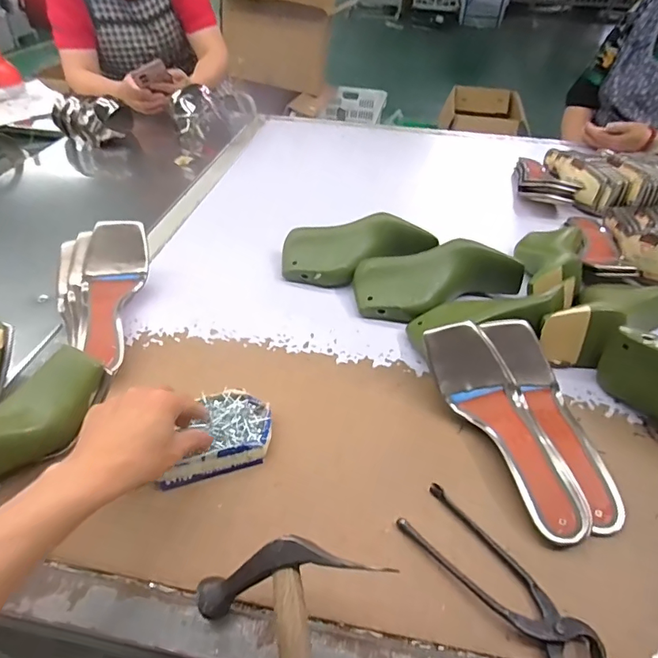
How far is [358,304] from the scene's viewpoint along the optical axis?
2.058 ft

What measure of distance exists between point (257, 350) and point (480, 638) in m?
0.373

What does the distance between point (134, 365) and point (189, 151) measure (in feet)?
2.233

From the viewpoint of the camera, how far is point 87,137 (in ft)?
3.472

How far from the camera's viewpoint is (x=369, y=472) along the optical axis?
1.494 ft

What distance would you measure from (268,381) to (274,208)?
0.414 metres

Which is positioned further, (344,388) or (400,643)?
(344,388)

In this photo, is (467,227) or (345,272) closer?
(345,272)

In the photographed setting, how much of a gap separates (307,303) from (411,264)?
15.6 centimetres

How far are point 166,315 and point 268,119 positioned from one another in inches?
31.81

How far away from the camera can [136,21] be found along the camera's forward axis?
132.5 cm

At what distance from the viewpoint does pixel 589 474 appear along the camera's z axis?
43.7cm

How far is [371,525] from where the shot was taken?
1.352ft

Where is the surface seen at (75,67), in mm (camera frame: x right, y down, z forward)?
(-744, -767, 1325)

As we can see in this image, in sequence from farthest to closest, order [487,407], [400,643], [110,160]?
1. [110,160]
2. [487,407]
3. [400,643]

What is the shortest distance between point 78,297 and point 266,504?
1.252 ft

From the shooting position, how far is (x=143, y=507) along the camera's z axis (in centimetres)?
41.3

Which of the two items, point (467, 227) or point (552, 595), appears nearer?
point (552, 595)

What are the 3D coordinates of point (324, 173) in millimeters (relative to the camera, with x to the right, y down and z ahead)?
(-10, -353, 1027)

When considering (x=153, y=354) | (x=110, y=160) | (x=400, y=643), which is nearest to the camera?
(x=400, y=643)

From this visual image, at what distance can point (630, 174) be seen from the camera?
83.7 centimetres

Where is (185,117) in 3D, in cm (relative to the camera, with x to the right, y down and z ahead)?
(-32.5, -47.9, 102.5)

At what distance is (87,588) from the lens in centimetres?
36.6
